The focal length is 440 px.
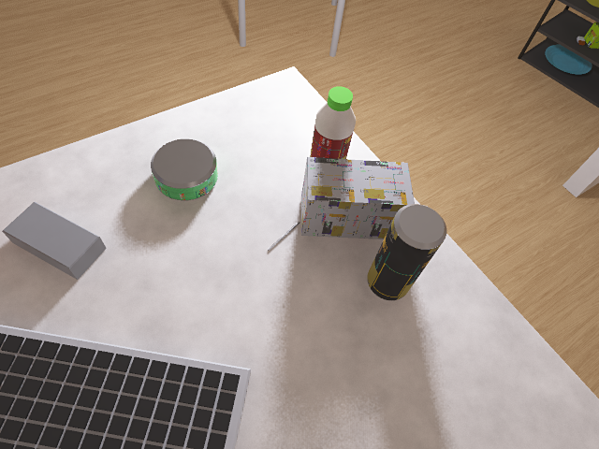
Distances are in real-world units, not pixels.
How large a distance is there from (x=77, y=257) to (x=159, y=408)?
193mm

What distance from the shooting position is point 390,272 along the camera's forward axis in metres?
0.477

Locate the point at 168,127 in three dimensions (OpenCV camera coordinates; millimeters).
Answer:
(-195, -144, 654)

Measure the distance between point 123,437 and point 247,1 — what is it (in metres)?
2.024

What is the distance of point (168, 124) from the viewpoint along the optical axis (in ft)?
2.157

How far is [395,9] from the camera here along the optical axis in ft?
6.857

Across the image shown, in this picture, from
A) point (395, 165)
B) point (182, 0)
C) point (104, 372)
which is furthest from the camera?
point (182, 0)

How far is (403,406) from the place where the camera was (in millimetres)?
468

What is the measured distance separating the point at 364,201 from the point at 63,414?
1.238ft

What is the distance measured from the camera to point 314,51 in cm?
186.7

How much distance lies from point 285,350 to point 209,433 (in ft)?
0.376

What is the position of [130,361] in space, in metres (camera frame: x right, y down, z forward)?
(-0.175, 0.142, 0.456)

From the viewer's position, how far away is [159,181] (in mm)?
563

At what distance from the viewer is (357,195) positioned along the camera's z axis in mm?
516

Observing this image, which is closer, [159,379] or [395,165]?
[159,379]

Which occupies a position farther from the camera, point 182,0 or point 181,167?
point 182,0

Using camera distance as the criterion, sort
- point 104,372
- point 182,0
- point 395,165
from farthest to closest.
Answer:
point 182,0
point 395,165
point 104,372

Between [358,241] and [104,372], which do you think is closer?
[104,372]

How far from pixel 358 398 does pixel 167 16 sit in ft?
6.296

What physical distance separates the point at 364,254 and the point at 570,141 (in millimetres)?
1529

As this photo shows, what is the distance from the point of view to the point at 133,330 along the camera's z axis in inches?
19.19

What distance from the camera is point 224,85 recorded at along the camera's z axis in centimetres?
170.7

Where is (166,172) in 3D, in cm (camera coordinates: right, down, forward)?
(-17.1, -6.7, 56.5)
